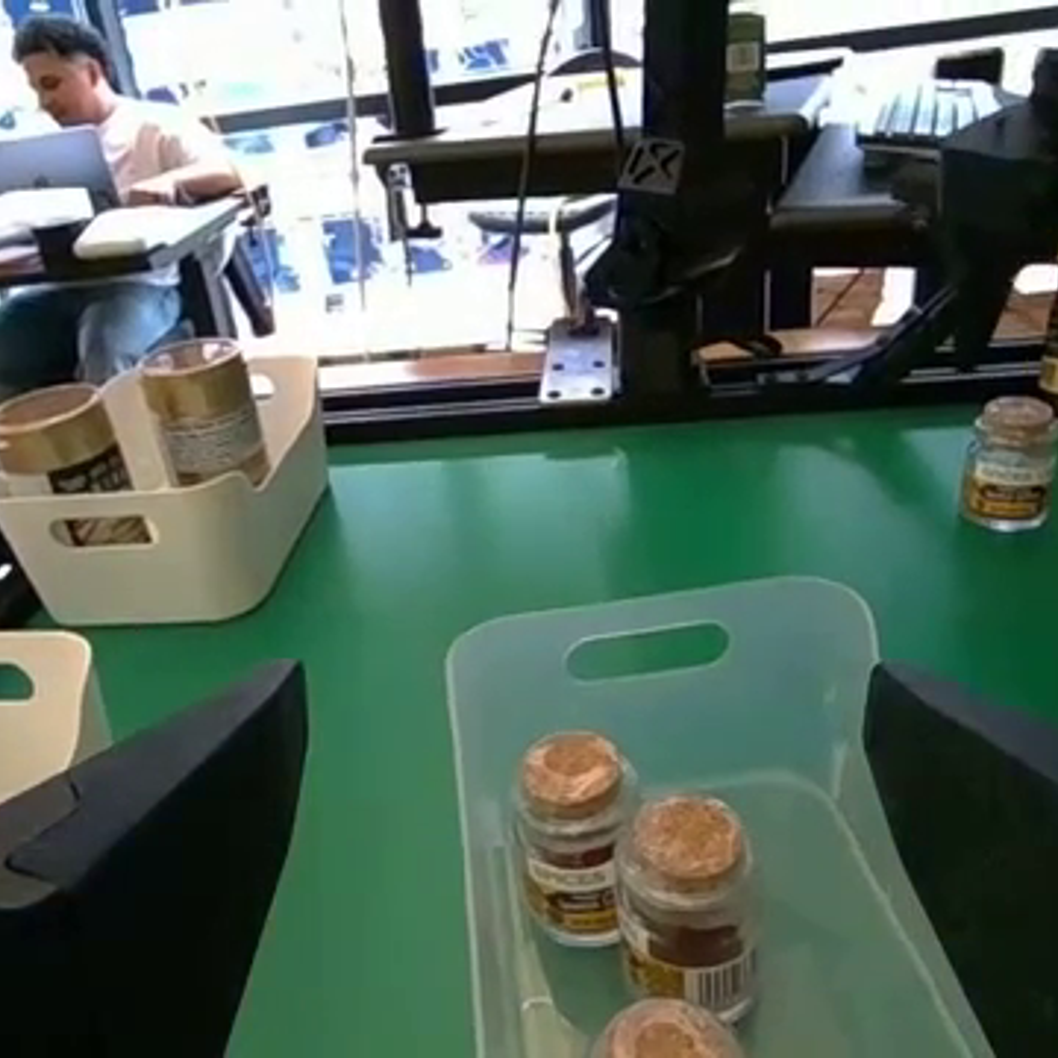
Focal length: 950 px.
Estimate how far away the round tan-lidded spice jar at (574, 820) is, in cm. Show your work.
Actual size ≈ 6.4 cm
Endpoints: (574, 733), (574, 944)
Size in the image = 944 - 733 = 211 px
Distance = focal length · actual size / size in the image = 950 · 6.4 / 211 = 28.8 cm
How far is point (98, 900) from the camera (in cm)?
6.2
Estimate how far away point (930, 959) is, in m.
0.28
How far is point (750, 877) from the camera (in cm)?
25.6
